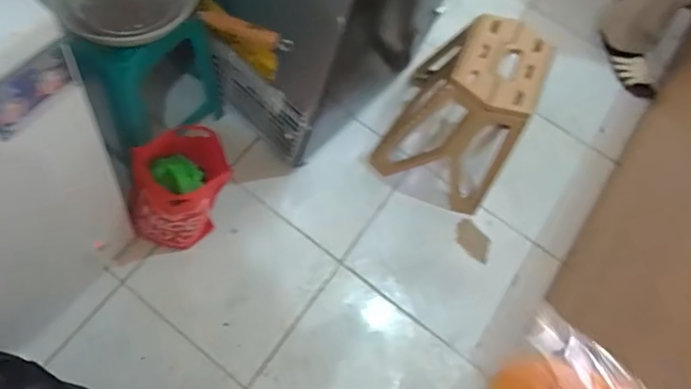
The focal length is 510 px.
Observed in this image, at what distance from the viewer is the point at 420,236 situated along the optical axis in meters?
1.458

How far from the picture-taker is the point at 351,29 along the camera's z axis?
4.338ft

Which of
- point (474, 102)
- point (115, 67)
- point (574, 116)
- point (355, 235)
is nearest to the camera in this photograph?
point (115, 67)

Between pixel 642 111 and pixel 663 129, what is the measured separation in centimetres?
10.5

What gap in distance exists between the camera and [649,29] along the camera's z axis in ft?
5.545

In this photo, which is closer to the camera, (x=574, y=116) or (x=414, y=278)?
(x=414, y=278)

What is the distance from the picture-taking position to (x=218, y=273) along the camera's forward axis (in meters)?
1.271

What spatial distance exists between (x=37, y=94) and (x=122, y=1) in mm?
479

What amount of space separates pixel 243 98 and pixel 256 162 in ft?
0.607

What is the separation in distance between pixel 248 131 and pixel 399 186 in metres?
0.456

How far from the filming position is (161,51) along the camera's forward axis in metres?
1.039

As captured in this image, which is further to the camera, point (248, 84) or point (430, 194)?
point (430, 194)

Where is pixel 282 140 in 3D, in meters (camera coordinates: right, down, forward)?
(-0.168, -0.140, 1.320)

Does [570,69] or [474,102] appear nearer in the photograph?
[474,102]

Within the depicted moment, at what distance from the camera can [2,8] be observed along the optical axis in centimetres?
53.7

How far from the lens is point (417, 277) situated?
140.6cm

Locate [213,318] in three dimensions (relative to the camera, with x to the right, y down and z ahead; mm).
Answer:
(-328, 308, 1232)

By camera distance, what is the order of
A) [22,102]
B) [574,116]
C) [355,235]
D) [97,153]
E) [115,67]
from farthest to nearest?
[574,116] → [355,235] → [115,67] → [97,153] → [22,102]

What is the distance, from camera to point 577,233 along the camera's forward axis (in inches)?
58.94

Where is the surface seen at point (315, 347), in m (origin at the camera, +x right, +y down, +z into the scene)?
(-0.080, 0.373, 1.259)

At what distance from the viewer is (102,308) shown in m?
1.145

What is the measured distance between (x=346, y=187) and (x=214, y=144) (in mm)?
458

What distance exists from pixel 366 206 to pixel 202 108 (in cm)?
54.2
